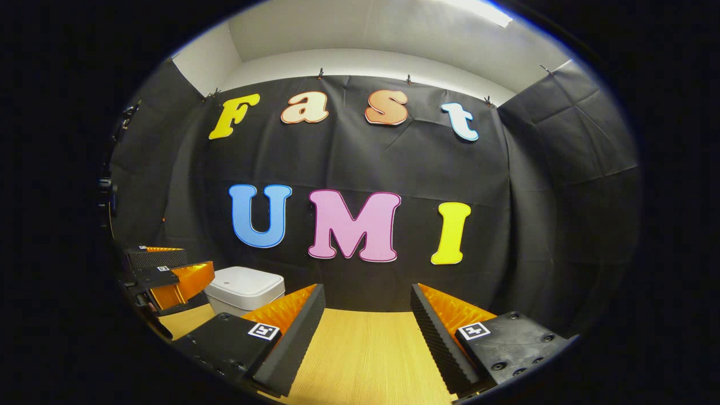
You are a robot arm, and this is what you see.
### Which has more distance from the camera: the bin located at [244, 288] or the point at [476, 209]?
The point at [476, 209]

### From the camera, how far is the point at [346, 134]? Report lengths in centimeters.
72.6 centimetres

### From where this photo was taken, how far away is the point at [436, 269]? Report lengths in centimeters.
70.0 centimetres

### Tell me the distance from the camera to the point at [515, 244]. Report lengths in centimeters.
65.1 centimetres

